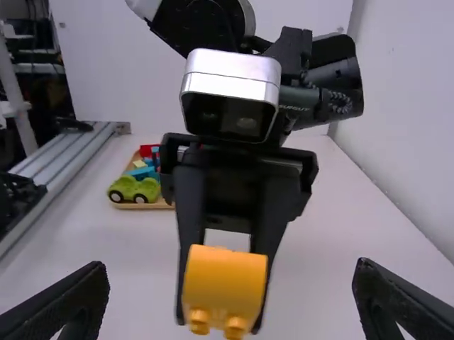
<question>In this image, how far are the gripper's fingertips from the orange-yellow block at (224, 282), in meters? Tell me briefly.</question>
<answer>Approximately 0.019 metres.</answer>
